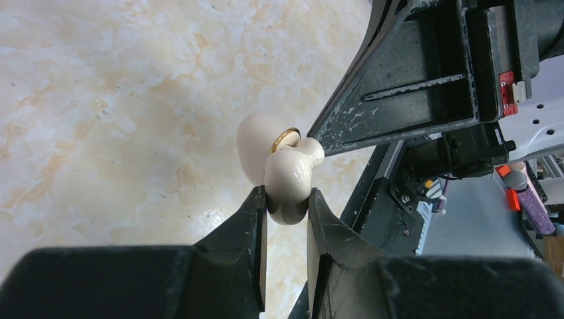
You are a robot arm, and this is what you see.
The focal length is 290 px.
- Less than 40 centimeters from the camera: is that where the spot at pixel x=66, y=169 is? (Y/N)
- Y
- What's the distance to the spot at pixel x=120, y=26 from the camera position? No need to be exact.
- About 0.28 meters.
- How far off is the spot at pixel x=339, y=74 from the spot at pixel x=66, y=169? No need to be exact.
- That's roughly 0.39 meters.
